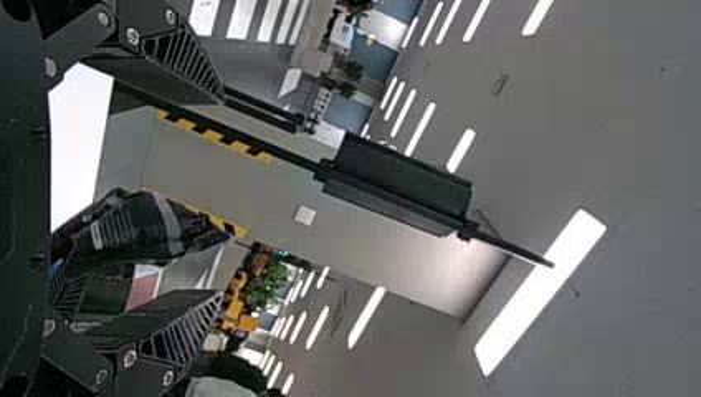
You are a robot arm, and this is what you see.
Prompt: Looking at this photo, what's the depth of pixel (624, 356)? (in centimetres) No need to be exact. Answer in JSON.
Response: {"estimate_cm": 161}

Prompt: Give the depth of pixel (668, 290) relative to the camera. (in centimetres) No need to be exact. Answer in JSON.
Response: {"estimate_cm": 155}

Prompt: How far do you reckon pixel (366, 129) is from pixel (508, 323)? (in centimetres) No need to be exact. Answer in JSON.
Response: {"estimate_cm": 961}

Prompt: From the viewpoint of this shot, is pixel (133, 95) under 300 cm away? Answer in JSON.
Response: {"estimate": true}

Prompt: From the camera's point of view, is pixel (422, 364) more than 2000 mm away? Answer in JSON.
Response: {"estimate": true}

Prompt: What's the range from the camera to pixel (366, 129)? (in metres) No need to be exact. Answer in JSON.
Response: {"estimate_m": 11.52}

